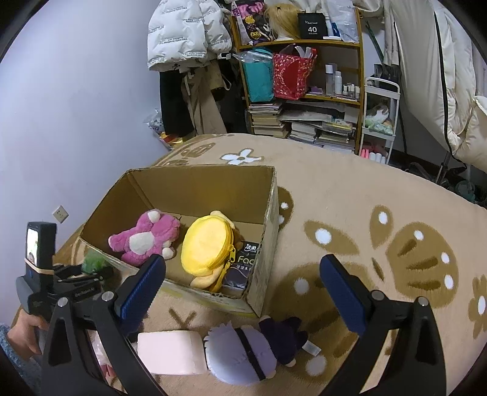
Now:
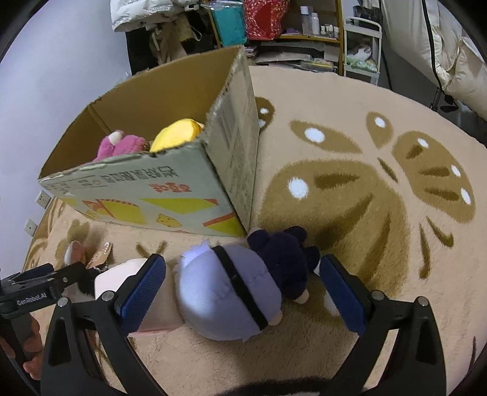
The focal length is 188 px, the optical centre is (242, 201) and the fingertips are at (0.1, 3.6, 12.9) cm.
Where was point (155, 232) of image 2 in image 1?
[186, 302]
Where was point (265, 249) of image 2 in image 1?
[270, 334]
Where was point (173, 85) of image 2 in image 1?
[210, 183]
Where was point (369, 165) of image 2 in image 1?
[362, 266]
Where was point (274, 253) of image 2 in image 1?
[276, 338]
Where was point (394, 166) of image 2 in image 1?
[384, 265]
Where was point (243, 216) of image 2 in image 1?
[258, 310]
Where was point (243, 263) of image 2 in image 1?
[255, 343]
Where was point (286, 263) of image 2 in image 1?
[282, 346]
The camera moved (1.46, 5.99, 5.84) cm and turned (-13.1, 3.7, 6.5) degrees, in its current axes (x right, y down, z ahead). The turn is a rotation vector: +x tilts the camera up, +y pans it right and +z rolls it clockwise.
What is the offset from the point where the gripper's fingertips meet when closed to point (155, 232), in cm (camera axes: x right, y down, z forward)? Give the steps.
Same point in image 1: (186, 302)
Lens distortion: noticeable, but triangulation still works here
Without the rotation = (186, 302) rotated by (13.1, -3.7, -6.5) degrees = (187, 259)
Shift in x = 187 - 155 = 32 px
Pixels from centre = 187 - 242 = -55 px
Depth = (focal length * move right - pixels from centre * move ahead) / shift = (188 * 1.46 - (-55) * 5.84) / 32 = (274.48 - (-321.2)) / 32 = 595.68 / 32 = 18.6 cm
Right of the camera: about -9.5 cm
Down from the camera: about 3.3 cm
Offset = (right, down, depth) - fingertips = (-9.5, 3.3, 18.6) - (0.1, 3.6, 12.9) = (-9.6, -0.3, 5.7) cm
Would the fingertips close on that exact spot? no
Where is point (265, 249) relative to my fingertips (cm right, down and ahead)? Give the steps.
Same point in image 1: (270, 334)
Lens distortion: too large to triangulate
Depth by eye: about 12.2 cm
Right of the camera = (x - centre x) * depth / focal length = (265 - 242) * 12.2 / 188 = 1.5 cm
Down from the camera = (y - centre y) * depth / focal length = (249 - 201) * 12.2 / 188 = 3.1 cm
Offset = (right, down, depth) - fingertips = (1.5, 3.1, 12.2) - (0.1, 3.6, 12.9) = (1.4, -0.5, -0.7) cm
Would the fingertips close on that exact spot? yes
